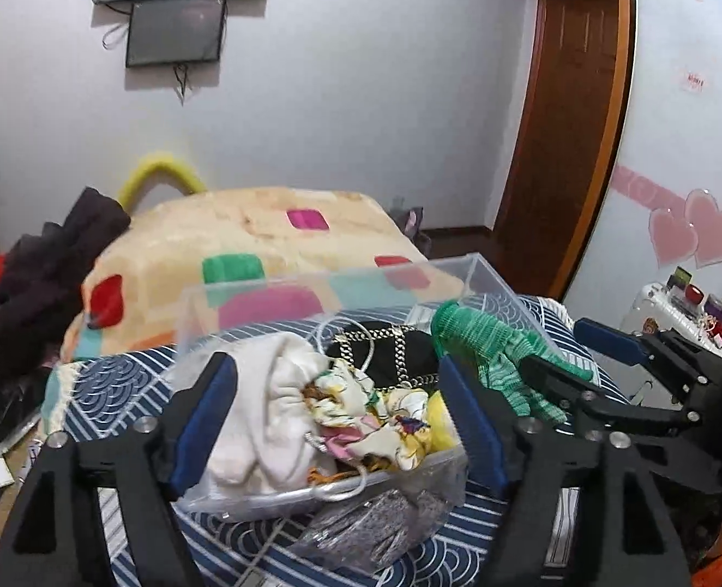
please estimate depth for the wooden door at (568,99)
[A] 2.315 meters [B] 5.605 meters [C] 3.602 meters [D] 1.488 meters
D
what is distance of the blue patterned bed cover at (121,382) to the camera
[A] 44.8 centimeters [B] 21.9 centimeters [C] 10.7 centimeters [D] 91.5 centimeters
B
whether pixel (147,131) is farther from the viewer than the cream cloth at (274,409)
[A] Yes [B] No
A
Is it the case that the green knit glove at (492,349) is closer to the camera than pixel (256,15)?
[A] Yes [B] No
A
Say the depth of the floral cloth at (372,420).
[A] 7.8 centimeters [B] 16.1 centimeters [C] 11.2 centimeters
B
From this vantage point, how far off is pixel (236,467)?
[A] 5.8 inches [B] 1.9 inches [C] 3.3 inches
A
